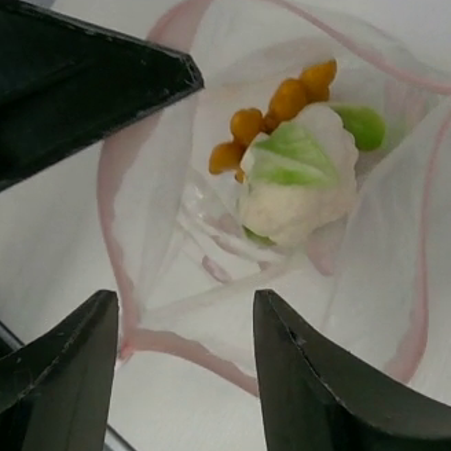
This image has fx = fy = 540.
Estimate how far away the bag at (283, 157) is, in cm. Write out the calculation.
Real size ≈ 35.2 cm
Edge pixels: (233, 382), (317, 11)
Apparent size = √((317 - 233)² + (382 - 11)²) = 380 px
Distance = focal length · real size / apparent size = 540 · 35.2 / 380 = 50.0 cm
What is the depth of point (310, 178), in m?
0.39
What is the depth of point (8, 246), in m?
0.68
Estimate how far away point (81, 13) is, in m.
0.72
